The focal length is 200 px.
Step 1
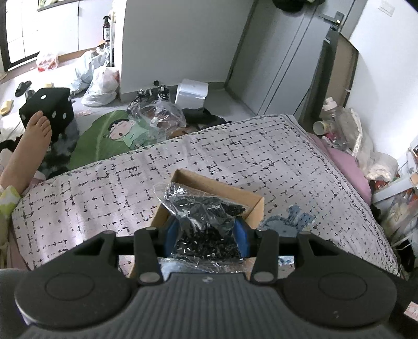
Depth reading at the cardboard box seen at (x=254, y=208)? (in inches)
12.3 inches from the camera.
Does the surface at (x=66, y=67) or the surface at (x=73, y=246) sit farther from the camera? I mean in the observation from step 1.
My answer is the surface at (x=66, y=67).
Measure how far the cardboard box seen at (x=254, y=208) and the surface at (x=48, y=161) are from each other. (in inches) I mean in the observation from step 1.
That's roughly 40.5 inches.
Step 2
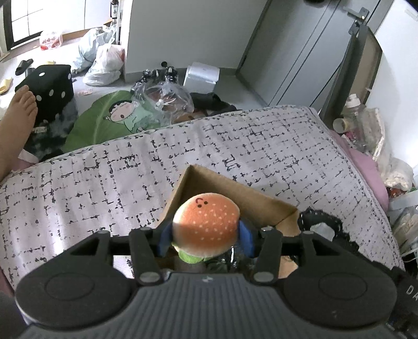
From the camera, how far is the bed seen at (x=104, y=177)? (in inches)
About 10.6 inches from the camera.
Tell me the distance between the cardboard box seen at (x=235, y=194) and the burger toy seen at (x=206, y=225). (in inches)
Just about 4.7 inches.
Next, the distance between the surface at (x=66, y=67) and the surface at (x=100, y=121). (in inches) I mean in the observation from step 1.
It's about 42.9 inches.
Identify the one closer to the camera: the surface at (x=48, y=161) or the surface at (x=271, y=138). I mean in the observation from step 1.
The closer one is the surface at (x=271, y=138).
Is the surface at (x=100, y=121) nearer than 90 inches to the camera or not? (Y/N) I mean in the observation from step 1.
Y
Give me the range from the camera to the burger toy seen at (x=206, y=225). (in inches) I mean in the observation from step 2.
4.6 inches from the camera.
